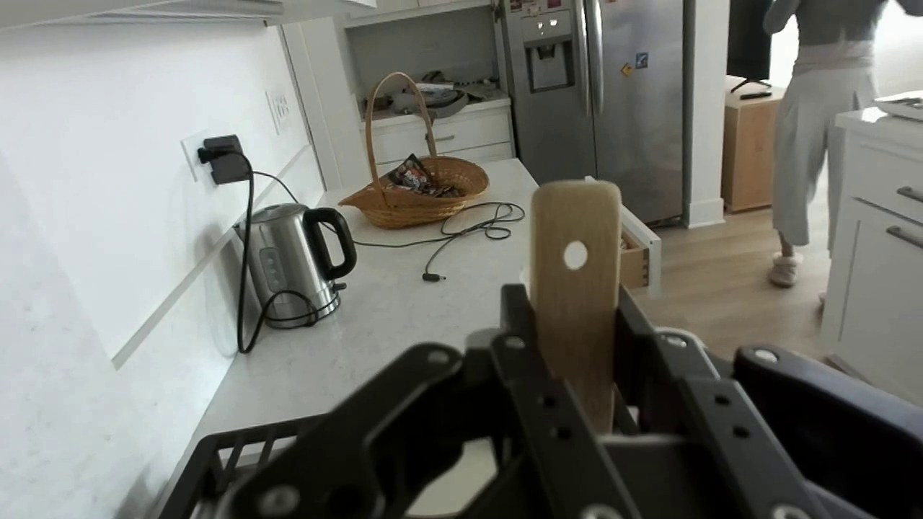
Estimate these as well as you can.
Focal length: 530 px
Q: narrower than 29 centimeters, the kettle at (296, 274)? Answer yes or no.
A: Yes.
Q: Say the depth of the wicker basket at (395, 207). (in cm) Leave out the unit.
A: 121.3
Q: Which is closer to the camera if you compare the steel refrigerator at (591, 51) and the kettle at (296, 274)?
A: kettle
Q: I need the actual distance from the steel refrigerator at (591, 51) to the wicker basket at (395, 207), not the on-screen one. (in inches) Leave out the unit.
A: 72.5
